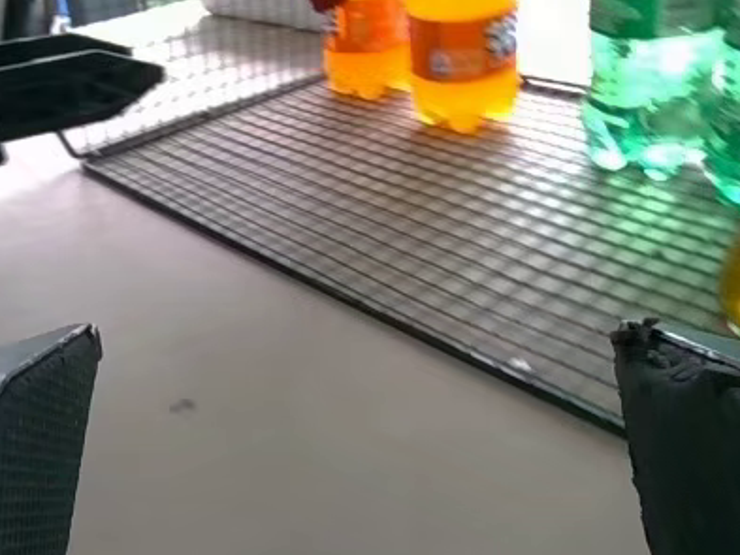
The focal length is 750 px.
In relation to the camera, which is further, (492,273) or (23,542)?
(492,273)

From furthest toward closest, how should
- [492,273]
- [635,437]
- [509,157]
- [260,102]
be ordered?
[260,102] > [509,157] > [492,273] > [635,437]

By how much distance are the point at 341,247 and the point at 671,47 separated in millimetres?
157

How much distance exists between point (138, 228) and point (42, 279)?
5.3 centimetres

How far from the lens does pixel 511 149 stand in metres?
0.380

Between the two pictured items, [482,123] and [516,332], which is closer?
[516,332]

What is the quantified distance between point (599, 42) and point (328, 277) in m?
0.164

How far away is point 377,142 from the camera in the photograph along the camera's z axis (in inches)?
15.70

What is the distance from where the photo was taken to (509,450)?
0.206 meters

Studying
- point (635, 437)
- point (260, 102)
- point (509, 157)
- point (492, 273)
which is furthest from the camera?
point (260, 102)

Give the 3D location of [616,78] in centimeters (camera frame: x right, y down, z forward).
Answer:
(10.6, -8.7, 33.9)

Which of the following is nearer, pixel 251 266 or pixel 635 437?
pixel 635 437

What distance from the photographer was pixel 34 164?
41.7 centimetres

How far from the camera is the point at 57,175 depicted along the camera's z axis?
39.9 centimetres

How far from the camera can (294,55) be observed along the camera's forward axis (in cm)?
55.5

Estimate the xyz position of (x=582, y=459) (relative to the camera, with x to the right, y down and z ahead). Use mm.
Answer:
(55, 48, 202)

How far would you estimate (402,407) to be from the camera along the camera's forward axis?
0.223 metres

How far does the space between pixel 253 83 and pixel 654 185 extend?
0.903 feet

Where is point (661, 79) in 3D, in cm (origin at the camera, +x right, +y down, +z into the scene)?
(12.1, -8.3, 32.7)

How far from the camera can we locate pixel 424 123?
419mm

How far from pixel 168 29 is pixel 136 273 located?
45.7 cm

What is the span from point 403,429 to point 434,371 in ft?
0.091

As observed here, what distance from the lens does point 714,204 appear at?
32.4cm
